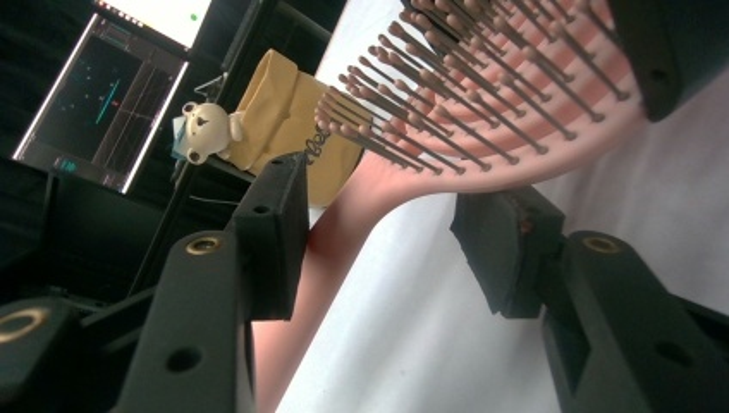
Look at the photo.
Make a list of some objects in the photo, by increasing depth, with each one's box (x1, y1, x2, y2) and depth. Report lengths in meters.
- white teddy bear: [182, 102, 242, 165], 0.204 m
- brown paper bag: [229, 50, 361, 206], 0.217 m
- black computer monitor: [14, 0, 210, 193], 1.390 m

